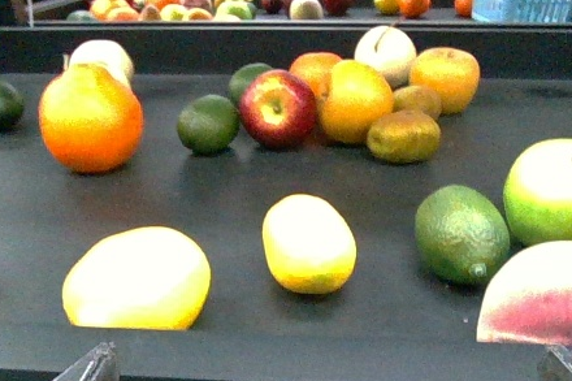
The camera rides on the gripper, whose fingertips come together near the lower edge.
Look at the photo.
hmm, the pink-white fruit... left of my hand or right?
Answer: right
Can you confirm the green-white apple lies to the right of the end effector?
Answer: yes
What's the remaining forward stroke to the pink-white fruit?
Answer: 0.108 m
